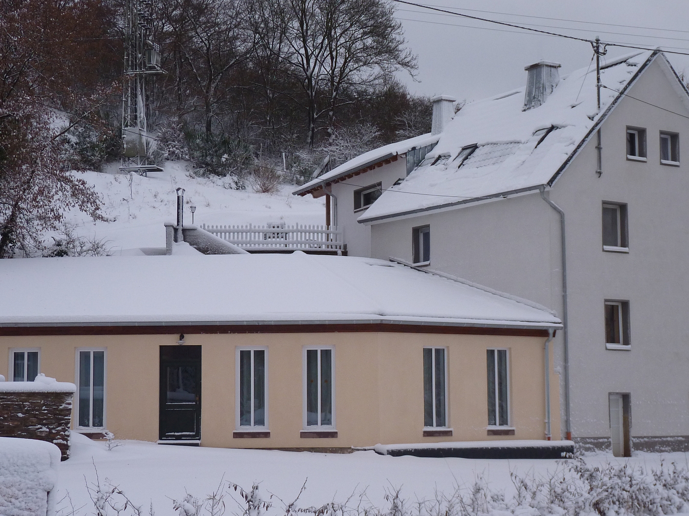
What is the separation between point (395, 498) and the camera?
28.4ft

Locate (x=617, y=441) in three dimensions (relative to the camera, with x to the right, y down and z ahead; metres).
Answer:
(6.60, 4.44, 20.31)

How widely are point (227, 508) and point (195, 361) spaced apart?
7.34m

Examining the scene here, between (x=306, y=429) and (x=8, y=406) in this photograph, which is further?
(x=306, y=429)

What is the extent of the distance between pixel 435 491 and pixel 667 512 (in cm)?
283

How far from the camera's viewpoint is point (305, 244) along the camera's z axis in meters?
26.4

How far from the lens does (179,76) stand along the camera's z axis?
145 feet

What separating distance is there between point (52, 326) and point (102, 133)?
35.0 feet

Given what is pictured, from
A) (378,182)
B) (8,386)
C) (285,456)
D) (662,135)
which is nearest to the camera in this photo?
(8,386)

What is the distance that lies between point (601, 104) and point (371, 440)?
10.5m

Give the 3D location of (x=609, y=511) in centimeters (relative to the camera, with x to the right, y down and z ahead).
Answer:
(309, 295, 977)

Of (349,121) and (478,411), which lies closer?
(478,411)

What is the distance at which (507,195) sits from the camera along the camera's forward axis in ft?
66.8

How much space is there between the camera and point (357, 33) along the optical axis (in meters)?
43.0

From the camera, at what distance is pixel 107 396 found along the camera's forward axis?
1669 centimetres

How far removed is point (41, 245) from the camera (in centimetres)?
2465

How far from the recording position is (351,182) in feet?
91.0

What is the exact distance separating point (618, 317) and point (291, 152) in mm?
27675

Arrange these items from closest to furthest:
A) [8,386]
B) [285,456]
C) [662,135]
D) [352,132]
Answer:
[8,386] < [285,456] < [662,135] < [352,132]

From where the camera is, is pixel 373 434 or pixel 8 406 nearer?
pixel 8 406

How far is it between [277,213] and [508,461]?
812 inches

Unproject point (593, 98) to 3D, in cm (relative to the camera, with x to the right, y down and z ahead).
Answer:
(636, -407, 2167)

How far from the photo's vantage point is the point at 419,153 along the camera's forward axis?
25740 mm
